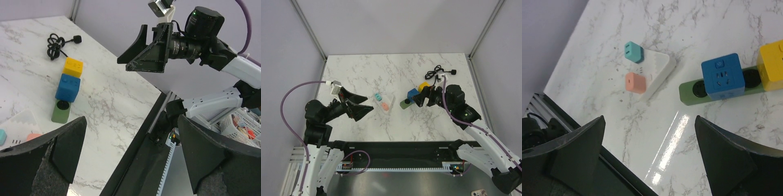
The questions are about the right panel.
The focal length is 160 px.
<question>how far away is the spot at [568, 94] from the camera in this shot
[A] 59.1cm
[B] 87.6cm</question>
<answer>A</answer>
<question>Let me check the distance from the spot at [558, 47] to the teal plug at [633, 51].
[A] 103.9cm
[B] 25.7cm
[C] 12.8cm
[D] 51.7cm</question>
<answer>D</answer>
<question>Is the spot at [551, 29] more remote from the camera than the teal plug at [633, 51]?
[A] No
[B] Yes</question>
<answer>B</answer>
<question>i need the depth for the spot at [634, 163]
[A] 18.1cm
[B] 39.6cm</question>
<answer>B</answer>
